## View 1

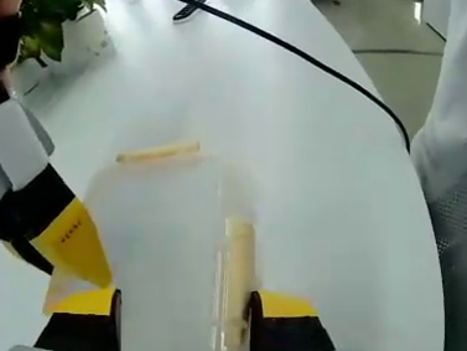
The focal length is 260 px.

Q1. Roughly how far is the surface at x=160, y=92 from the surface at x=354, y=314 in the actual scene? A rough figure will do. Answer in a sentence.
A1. The vector from the surface at x=160, y=92 to the surface at x=354, y=314 has a length of 14 inches.

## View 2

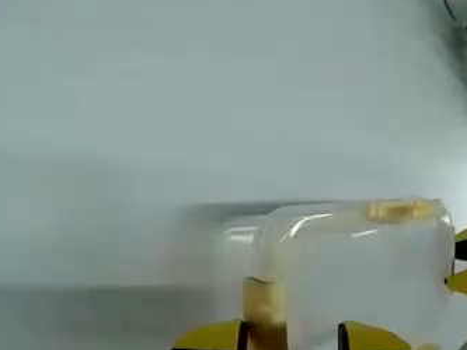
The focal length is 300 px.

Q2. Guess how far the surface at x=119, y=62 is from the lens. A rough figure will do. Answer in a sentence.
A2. The surface at x=119, y=62 lies at roughly 6 inches from the camera.

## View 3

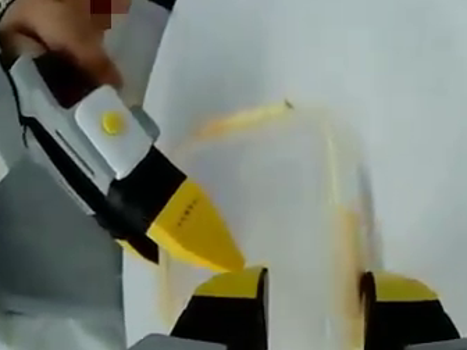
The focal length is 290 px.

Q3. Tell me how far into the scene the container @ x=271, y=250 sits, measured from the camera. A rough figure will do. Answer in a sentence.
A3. The camera is separated from the container @ x=271, y=250 by 8 inches.

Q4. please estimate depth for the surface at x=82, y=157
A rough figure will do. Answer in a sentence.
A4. In this image, the depth of the surface at x=82, y=157 is roughly 4 inches.

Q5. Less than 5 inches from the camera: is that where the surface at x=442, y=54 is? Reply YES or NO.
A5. NO

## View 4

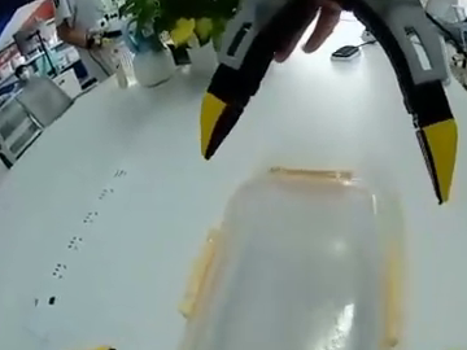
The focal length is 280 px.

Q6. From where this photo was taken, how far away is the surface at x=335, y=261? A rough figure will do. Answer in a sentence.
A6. In camera coordinates, the surface at x=335, y=261 has a depth of 8 inches.

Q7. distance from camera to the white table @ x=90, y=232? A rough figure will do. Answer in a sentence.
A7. The distance between the camera and the white table @ x=90, y=232 comes out to 13 inches.

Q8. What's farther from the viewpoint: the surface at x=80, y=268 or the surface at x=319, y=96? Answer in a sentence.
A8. Of the surface at x=80, y=268 and the surface at x=319, y=96, the one farther from the camera is the surface at x=319, y=96.

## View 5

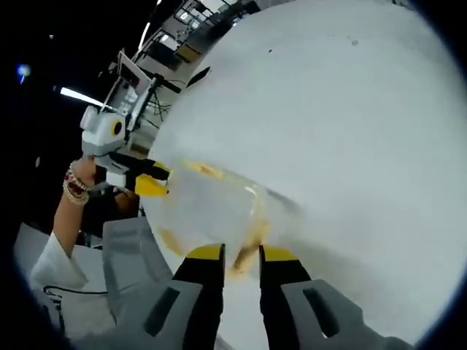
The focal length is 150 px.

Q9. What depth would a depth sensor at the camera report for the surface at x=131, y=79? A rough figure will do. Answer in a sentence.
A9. From the lens, the surface at x=131, y=79 is about 23 inches away.

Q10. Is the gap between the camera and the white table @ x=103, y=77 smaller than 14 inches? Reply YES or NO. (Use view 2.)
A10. YES

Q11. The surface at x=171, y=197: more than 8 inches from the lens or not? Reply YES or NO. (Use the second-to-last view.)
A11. YES

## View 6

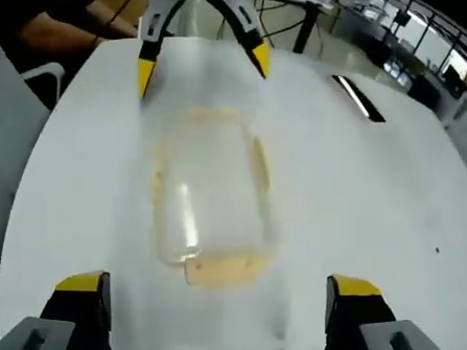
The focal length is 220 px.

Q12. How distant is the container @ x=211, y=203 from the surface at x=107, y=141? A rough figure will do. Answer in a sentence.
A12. The real-world distance between the surface at x=107, y=141 and the container @ x=211, y=203 is approximately 5 inches.

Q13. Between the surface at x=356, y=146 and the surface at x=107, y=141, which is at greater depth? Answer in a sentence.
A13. Given the surface at x=356, y=146 and the surface at x=107, y=141, the farther one from the lens is the surface at x=356, y=146.

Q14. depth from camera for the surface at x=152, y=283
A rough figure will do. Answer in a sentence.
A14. The photo places the surface at x=152, y=283 at a depth of 6 inches.

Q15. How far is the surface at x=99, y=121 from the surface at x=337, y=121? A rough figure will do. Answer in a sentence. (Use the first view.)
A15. A string stretched from the surface at x=99, y=121 to the surface at x=337, y=121 would measure 13 inches.

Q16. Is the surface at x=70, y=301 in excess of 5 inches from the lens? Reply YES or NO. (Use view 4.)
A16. YES

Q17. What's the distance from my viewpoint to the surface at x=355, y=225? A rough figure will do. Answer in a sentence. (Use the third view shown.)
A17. The range from the camera to the surface at x=355, y=225 is 7 inches.

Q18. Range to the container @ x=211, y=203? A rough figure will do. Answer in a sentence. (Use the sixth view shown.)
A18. The distance between the lens and the container @ x=211, y=203 is 8 inches.

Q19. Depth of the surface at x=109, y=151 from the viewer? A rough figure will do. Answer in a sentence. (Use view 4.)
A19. Along the camera's viewing axis, the surface at x=109, y=151 is 19 inches out.

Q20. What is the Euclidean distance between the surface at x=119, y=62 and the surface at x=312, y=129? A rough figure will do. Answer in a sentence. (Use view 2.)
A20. As the crow flies, the surface at x=119, y=62 to the surface at x=312, y=129 is 6 inches.

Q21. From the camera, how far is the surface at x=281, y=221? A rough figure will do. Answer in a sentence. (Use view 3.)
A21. Relative to the camera, the surface at x=281, y=221 sits at a depth of 8 inches.

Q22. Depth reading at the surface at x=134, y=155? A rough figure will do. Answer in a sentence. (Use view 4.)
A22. Measured from the camera, the surface at x=134, y=155 is 17 inches away.

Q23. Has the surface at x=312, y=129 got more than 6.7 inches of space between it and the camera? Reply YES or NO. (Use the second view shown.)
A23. YES

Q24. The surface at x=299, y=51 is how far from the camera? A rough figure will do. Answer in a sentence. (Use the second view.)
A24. The surface at x=299, y=51 appears at a camera distance of 9 inches.

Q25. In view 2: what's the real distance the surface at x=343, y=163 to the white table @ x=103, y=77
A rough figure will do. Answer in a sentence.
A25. The direct distance between the surface at x=343, y=163 and the white table @ x=103, y=77 works out to 8 inches.

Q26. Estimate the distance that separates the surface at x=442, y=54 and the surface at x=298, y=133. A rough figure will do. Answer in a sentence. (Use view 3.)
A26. Taking depth into account, the surface at x=442, y=54 and the surface at x=298, y=133 are 5 inches apart.

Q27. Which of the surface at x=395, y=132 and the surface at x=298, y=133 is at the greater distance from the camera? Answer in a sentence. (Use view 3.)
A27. Comparing how far the surface at x=395, y=132 and the surface at x=298, y=133 are from the camera, the farther is the surface at x=298, y=133.

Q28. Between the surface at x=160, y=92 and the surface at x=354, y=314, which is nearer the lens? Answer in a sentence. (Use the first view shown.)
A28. Of the surface at x=354, y=314 and the surface at x=160, y=92, the one in front from the camera's view is the surface at x=354, y=314.

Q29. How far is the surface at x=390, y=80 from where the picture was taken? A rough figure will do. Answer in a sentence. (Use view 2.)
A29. Looking through the camera, the surface at x=390, y=80 is about 12 inches away.

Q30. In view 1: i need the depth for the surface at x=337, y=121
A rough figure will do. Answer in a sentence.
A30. The surface at x=337, y=121 lies at roughly 10 inches from the camera.

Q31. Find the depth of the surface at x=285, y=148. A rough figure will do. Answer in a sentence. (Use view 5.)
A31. Seen from the camera, the surface at x=285, y=148 lies at a depth of 8 inches.

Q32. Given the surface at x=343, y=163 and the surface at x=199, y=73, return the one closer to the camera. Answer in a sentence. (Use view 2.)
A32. In the depth comparison of the surface at x=343, y=163 and the surface at x=199, y=73, the closer one is the surface at x=199, y=73.

